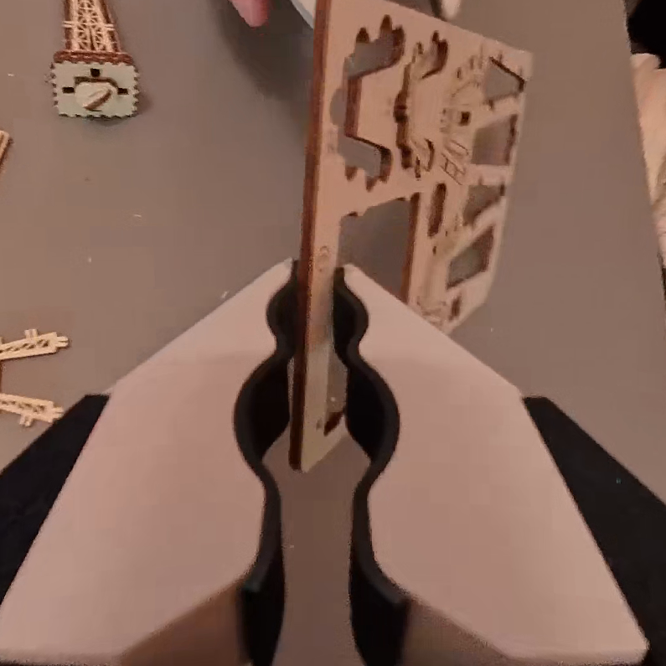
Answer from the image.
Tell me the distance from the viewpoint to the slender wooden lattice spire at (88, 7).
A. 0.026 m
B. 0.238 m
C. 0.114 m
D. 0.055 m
B

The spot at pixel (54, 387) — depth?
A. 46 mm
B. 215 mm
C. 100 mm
B

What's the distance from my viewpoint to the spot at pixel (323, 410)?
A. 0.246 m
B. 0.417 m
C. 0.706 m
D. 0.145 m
D

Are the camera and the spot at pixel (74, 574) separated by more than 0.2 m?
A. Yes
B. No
B

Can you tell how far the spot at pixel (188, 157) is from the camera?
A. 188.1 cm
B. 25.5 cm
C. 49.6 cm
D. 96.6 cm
B

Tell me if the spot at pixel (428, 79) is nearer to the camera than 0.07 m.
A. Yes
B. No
B

